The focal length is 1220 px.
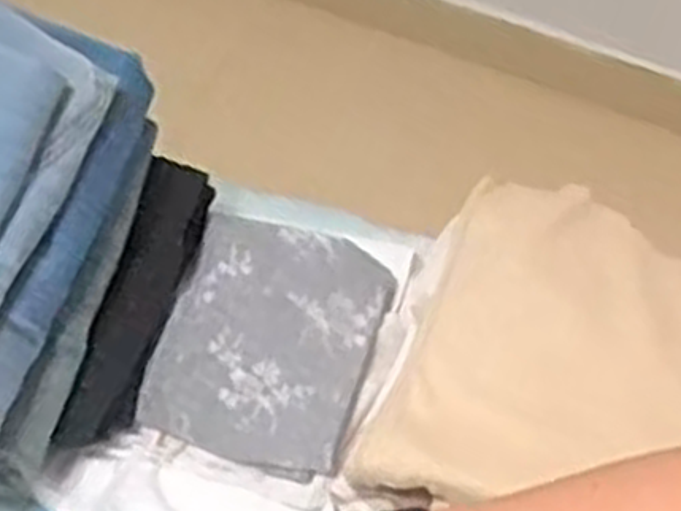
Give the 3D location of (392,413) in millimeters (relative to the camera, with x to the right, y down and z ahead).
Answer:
(36, 107, 832)

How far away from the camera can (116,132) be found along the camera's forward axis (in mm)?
888

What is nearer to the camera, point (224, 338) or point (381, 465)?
point (381, 465)

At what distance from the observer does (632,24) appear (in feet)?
5.517

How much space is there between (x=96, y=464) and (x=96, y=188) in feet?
0.663

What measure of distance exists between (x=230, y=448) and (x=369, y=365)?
11.6cm

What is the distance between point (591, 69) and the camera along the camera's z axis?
1.766 metres

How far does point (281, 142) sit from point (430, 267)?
43.14 inches

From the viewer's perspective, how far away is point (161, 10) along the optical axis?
6.428ft

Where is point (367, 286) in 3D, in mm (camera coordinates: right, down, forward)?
(21, 24, 937)

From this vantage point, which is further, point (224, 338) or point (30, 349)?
point (224, 338)

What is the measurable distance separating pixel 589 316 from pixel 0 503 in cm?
45.1

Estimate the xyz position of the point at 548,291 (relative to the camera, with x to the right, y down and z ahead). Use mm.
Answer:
(155, 27, 902)

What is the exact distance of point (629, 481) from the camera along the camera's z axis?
0.401 m

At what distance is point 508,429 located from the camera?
83.7cm

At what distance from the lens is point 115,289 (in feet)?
2.953

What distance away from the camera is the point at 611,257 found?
0.919 meters

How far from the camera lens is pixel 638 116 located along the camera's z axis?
1789 millimetres

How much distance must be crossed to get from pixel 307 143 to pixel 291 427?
1.182 meters

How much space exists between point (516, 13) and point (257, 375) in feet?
3.286
